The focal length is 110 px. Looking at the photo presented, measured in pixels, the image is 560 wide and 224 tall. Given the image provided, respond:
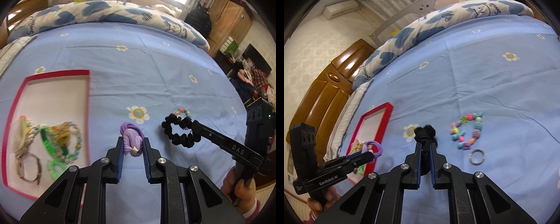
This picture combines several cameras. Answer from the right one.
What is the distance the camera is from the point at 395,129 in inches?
11.03

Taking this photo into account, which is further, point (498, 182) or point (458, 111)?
point (458, 111)

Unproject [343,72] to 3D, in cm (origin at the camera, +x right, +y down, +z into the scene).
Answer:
(-97.1, -55.8, 91.1)

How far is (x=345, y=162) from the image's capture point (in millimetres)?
121

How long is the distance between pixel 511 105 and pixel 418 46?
2.360 ft

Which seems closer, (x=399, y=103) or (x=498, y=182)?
(x=498, y=182)

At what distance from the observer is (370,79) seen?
0.865m

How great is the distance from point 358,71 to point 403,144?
3.499 feet

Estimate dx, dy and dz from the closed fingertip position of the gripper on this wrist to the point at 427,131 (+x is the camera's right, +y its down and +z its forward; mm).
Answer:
(4, -17, 32)

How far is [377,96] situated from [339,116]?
707mm

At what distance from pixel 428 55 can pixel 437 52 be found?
5.6 centimetres

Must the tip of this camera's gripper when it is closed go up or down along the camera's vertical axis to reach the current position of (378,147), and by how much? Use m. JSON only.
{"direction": "down", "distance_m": 0.021}

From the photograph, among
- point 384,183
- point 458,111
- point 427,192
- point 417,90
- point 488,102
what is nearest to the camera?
point 384,183

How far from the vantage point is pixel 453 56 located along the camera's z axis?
0.314 metres

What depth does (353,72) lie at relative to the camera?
1.029 meters

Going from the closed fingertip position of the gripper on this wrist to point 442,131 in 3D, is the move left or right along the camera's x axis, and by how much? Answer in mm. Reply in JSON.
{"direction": "right", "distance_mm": 34}

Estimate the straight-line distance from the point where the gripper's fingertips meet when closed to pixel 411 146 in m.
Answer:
0.094

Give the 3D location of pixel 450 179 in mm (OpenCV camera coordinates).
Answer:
(19, 43, 66)

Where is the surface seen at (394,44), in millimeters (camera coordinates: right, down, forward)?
(-238, -593, 682)

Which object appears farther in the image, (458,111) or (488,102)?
(458,111)

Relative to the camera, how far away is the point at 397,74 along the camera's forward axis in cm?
51.2

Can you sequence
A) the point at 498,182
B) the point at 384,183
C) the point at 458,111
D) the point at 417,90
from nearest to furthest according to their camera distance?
the point at 384,183
the point at 498,182
the point at 458,111
the point at 417,90

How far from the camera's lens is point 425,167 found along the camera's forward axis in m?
0.123

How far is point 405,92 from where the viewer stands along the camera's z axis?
361mm

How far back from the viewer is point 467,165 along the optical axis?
0.446 ft

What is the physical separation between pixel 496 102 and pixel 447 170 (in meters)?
0.159

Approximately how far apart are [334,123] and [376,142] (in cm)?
98.3
